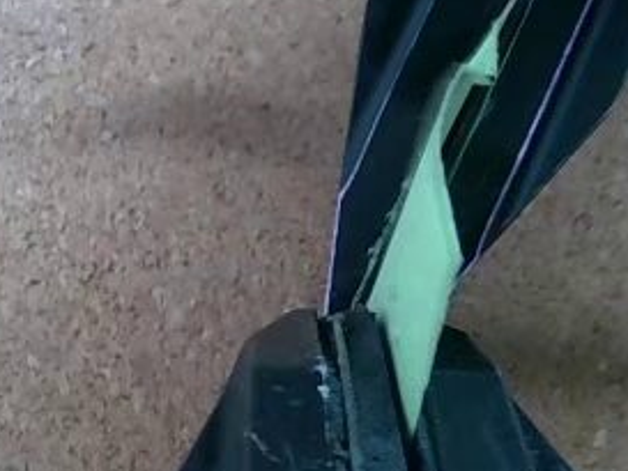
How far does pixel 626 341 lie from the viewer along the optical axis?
13.9 centimetres

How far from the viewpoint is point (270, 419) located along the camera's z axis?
0.069 meters

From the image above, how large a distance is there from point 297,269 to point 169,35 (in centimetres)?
6.7

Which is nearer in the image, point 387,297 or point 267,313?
point 387,297

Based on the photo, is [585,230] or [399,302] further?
[585,230]

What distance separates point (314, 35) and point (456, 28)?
8.0cm

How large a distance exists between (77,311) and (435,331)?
7.9 cm

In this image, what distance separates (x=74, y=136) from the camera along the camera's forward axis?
169 mm

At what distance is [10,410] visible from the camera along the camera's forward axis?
0.431ft

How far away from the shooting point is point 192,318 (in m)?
0.142

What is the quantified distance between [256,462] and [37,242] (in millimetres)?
99

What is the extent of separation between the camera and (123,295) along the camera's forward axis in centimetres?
14.5

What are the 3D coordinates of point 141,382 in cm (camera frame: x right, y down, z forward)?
(-2.6, 2.2, 13.5)

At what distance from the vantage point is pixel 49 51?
0.185 meters

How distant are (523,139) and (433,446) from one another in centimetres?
4.8

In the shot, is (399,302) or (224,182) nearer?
(399,302)

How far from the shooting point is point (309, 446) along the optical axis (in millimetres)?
67

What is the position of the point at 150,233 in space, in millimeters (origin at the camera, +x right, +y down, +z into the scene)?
(-28, 0, 154)

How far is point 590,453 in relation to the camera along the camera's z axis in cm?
12.7

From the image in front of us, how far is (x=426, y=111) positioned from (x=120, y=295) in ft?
0.205

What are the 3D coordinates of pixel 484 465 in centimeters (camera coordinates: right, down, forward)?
(1.2, 1.7, 6.7)
